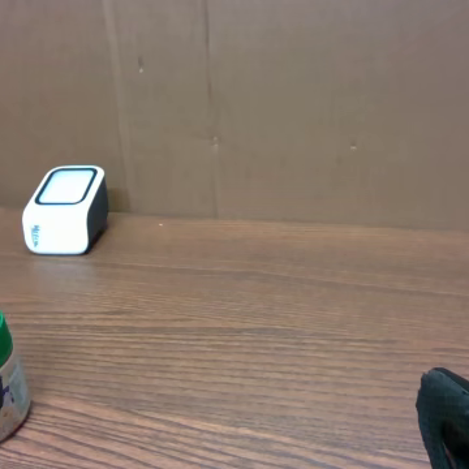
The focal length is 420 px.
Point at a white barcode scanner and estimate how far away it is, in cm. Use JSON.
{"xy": [67, 210], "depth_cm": 54.9}
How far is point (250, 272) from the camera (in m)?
0.51
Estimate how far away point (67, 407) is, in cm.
32.9
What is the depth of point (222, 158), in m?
0.62
